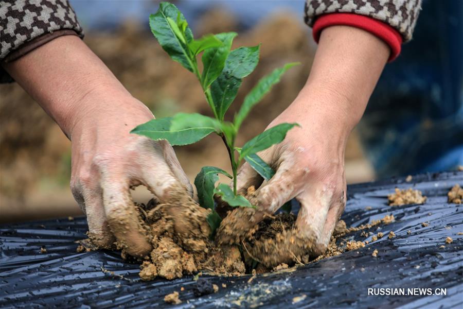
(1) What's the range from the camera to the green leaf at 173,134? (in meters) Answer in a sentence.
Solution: From the lens, the green leaf at 173,134 is about 0.571 m away.
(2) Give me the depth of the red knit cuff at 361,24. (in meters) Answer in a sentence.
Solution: The z-distance from the camera to the red knit cuff at 361,24 is 0.712 m.
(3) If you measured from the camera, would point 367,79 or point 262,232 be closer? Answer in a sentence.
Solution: Measured from the camera, the closer of point 367,79 and point 262,232 is point 262,232.
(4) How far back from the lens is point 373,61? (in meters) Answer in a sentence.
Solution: Relative to the camera, point 373,61 sits at a depth of 0.727 m.
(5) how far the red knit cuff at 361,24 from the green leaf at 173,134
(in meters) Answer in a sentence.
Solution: The 3D distance between the red knit cuff at 361,24 and the green leaf at 173,134 comes to 0.262 m.
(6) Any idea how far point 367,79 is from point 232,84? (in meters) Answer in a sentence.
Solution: Point 367,79 and point 232,84 sit about 0.194 m from each other.
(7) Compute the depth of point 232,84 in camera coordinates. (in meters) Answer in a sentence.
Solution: The depth of point 232,84 is 0.596 m.
